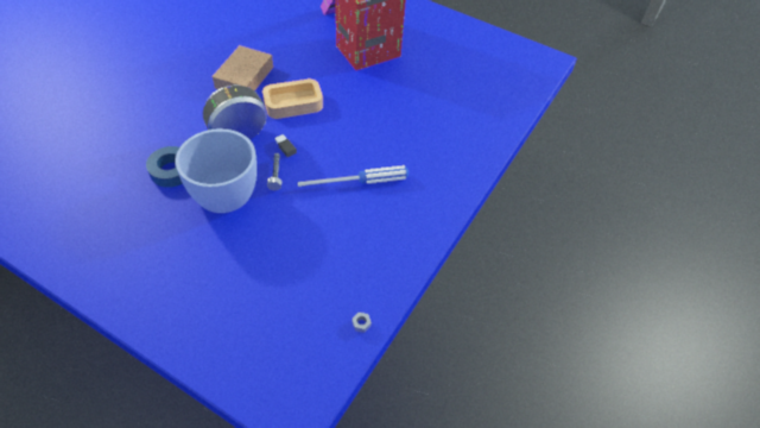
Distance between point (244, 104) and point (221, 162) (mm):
86
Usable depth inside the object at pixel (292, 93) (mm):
14
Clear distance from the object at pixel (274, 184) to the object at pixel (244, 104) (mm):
46
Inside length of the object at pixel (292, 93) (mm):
70
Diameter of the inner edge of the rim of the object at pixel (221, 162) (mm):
92
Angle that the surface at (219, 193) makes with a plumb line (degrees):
3
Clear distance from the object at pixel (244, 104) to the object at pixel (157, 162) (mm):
38
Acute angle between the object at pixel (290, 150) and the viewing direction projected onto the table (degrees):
39
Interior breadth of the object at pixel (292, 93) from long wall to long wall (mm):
37
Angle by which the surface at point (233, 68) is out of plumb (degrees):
90
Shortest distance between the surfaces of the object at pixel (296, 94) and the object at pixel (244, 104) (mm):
19
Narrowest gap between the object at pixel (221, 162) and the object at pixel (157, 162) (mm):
11
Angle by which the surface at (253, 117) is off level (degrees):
90
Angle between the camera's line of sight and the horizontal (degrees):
52
